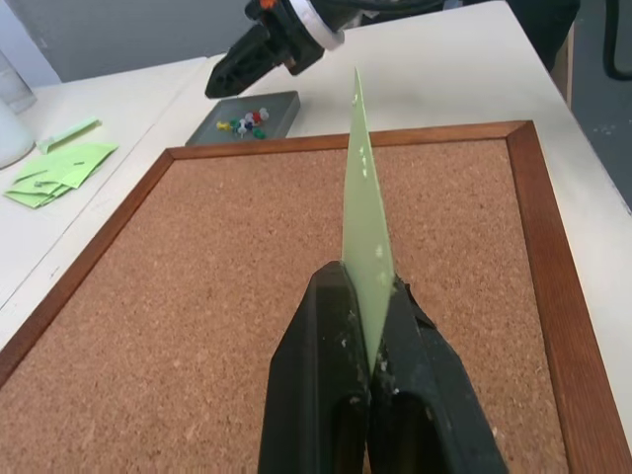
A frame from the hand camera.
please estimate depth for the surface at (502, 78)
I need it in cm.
Depth: 32.1 centimeters.
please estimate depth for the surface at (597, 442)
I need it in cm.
Depth: 12.8 centimeters.
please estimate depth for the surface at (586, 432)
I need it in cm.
Depth: 13.1 centimeters.
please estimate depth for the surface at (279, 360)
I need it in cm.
Depth: 6.5 centimeters.
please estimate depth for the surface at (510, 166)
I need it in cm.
Depth: 23.5 centimeters.
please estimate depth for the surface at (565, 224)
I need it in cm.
Depth: 19.8 centimeters.
